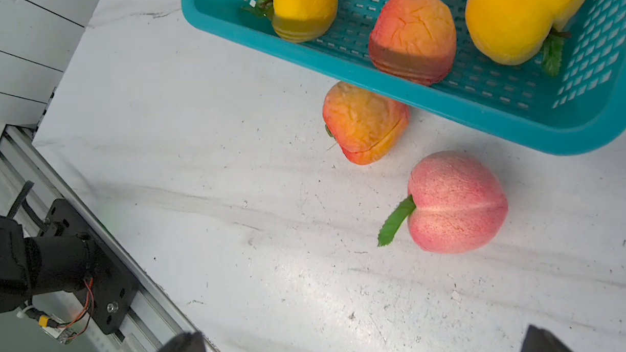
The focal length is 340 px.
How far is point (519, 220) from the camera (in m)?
0.28
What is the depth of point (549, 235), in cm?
27.0
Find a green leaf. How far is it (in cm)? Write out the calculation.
Position in the image: (396, 222)
Opposite edges: (378, 245), (412, 198)
Apparent size = √((412 - 378)² + (245 - 198)²) = 58 px
Real size ≈ 4.2 cm
Depth = focal length × real size / apparent size = 340 × 4.2 / 58 = 24.6 cm
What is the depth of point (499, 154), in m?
0.29
